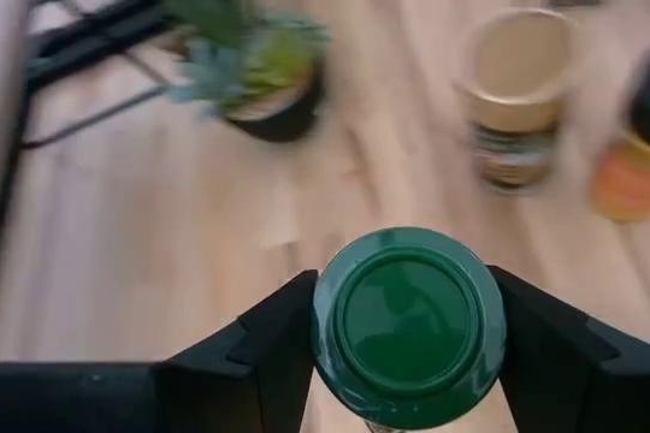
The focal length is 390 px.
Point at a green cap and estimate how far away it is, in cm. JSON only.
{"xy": [408, 328], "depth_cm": 8.4}
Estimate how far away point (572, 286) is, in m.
0.246
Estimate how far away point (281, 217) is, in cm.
33.2
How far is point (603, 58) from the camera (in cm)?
29.4
